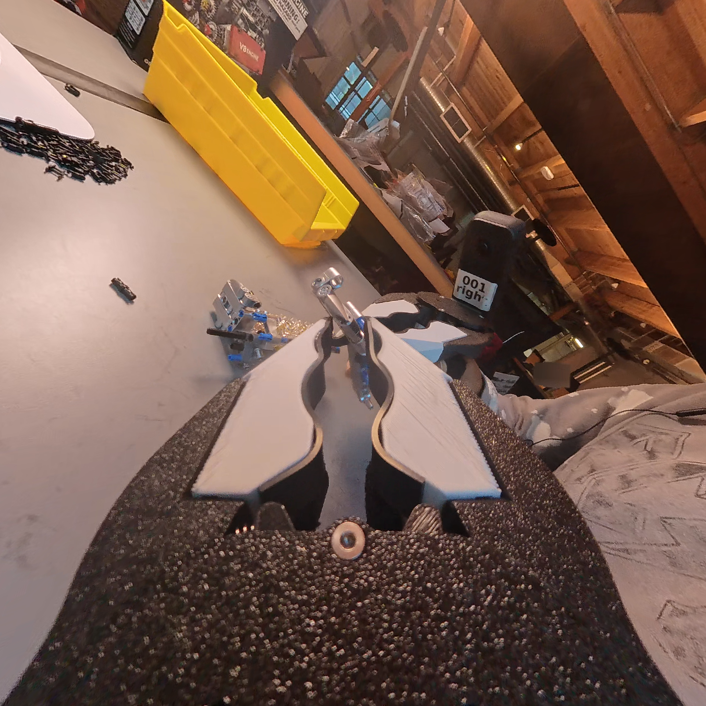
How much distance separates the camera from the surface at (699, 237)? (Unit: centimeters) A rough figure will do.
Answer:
Approximately 308 cm.
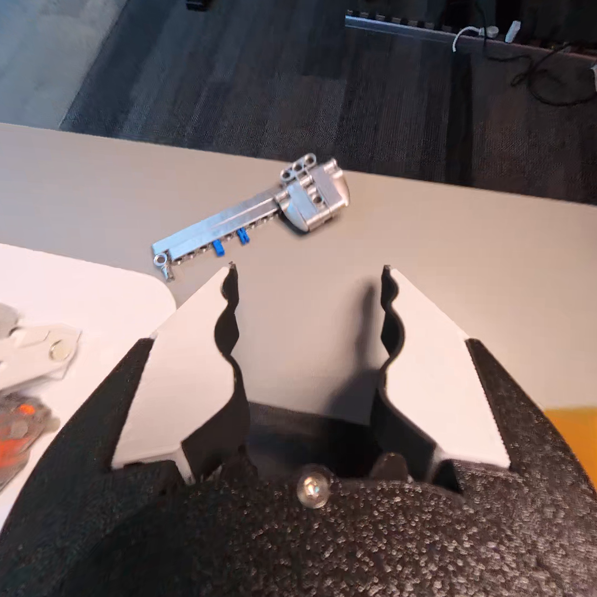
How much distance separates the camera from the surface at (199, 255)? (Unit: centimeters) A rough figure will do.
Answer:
Approximately 18 cm.
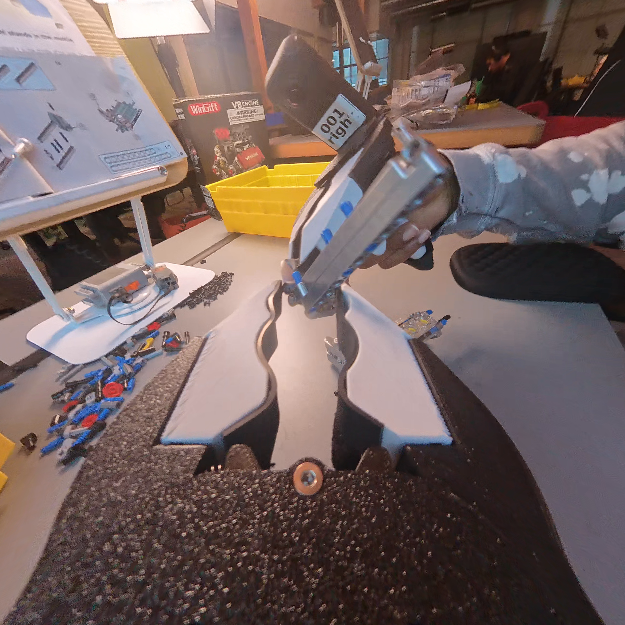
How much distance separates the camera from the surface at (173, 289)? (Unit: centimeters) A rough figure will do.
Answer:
Approximately 41 cm.
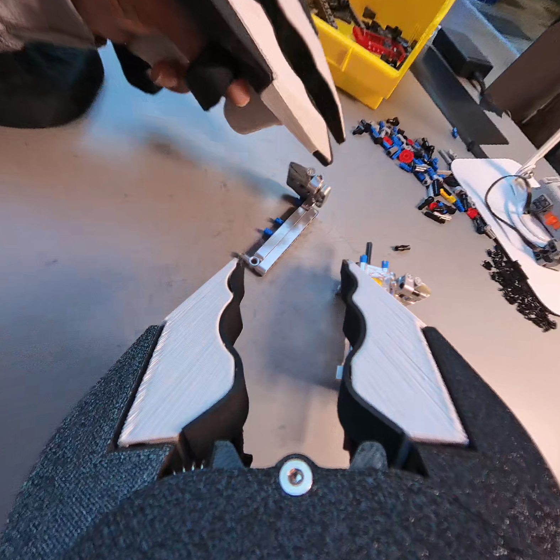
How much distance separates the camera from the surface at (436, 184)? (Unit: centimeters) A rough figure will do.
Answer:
Approximately 33 cm.
